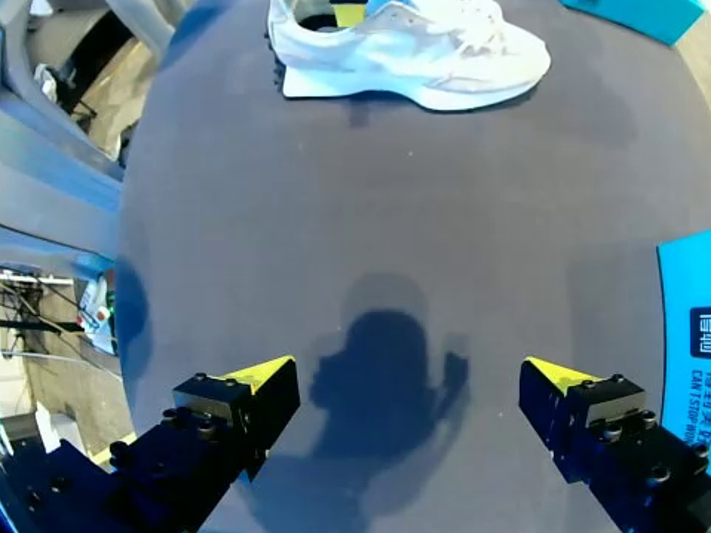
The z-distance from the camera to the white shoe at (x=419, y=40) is 8.2 inches.
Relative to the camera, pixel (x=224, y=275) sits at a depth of 11.1 inches.
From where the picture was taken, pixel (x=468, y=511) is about 9.0 inches away.
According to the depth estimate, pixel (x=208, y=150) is 11.9 inches from the camera.
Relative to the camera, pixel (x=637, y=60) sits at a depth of 10.2 inches.
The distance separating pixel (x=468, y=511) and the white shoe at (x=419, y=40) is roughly 17.5 inches.
